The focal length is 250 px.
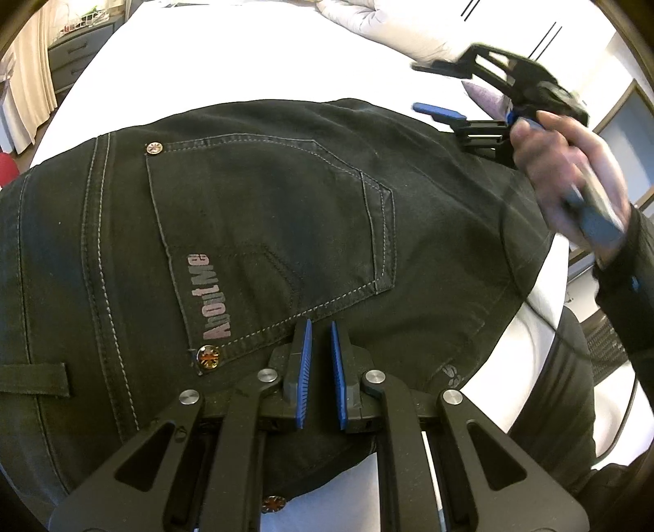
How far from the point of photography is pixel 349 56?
0.541 metres

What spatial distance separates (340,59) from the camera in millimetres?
499

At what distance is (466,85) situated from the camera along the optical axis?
91.9cm

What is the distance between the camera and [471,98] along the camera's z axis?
0.915 metres

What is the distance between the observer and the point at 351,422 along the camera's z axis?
6.4 centimetres

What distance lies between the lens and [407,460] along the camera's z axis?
0.044 m
